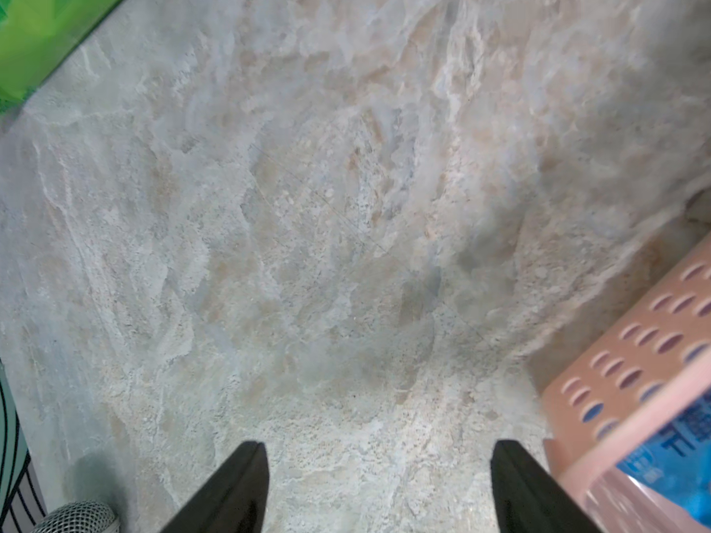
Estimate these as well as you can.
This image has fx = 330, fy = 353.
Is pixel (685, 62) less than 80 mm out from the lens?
no
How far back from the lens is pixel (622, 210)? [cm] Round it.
Around 14 cm.
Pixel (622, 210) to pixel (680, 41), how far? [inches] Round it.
I get 3 in.
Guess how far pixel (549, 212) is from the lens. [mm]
It's roughly 151 mm from the lens.
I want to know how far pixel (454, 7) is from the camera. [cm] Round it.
The camera is 17 cm from pixel (454, 7).
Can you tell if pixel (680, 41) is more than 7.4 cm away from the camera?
yes
